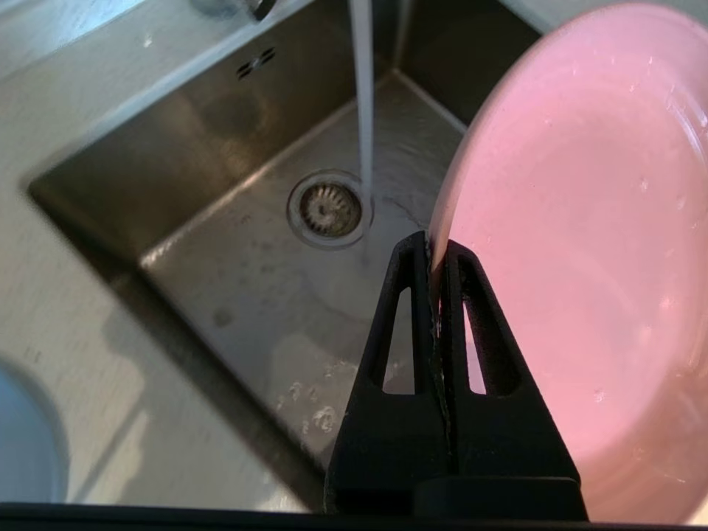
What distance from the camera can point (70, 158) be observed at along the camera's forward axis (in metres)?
0.43

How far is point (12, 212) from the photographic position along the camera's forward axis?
406mm

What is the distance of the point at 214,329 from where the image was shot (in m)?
0.61

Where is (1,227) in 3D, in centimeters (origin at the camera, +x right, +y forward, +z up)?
(-28.4, 40.1, 3.0)

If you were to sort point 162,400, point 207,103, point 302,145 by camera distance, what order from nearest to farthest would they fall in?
1. point 162,400
2. point 207,103
3. point 302,145

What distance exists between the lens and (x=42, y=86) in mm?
442

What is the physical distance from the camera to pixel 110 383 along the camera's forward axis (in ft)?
1.22

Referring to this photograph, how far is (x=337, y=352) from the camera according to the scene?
60.3 cm

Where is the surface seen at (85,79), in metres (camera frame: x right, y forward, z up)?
(-0.242, 0.448, 0.169)

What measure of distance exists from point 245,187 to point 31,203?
11.39 inches

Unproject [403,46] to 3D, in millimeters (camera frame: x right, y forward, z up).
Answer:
(73, 695, 319)

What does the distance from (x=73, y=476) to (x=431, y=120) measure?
2.023ft

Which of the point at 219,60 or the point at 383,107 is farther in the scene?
the point at 383,107

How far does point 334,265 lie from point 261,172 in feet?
0.55

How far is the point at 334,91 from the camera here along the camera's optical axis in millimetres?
672

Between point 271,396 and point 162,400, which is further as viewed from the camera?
point 271,396

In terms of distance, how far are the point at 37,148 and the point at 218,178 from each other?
22.3 cm

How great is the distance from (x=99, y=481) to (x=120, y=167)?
293 millimetres

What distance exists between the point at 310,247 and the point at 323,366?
0.16 metres

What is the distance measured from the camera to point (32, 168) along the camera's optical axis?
0.42 m

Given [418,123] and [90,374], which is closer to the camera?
[90,374]

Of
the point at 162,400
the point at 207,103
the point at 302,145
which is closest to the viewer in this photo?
the point at 162,400

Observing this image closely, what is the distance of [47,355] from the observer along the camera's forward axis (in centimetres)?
37.5
